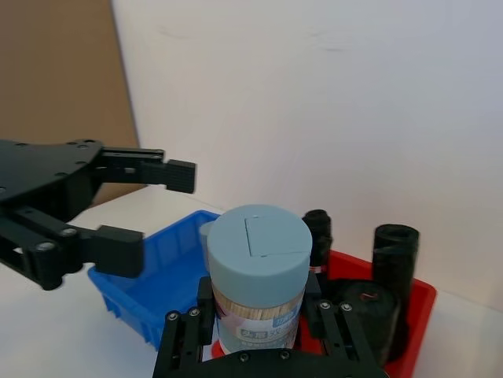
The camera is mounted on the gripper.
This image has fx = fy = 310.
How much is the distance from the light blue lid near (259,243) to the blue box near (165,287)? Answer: About 0.433 meters.
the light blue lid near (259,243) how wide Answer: About 0.041 meters.
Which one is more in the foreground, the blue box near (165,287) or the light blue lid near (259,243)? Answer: The light blue lid.
